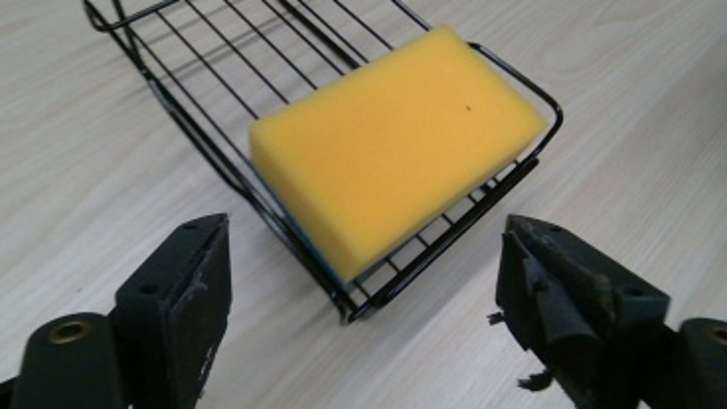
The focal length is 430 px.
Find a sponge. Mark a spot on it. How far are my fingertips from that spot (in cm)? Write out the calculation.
Where the fingertips would meet: pixel (364, 249), depth ≈ 11.4 cm
Sponge: pixel (370, 155), depth ≈ 16.8 cm
Forward = object depth − fingertip depth = 16.8 − 11.4 = 5.4 cm
Right of the fingertips ≈ 0.7 cm
Down from the fingertips ≈ -3.3 cm
Straight-line distance = √(forward² + right² + down²) = √(5.4² + 0.7² + (-3.3)²) = 6.4 cm
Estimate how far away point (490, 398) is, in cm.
20.1
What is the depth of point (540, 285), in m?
0.083
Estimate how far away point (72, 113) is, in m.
0.239
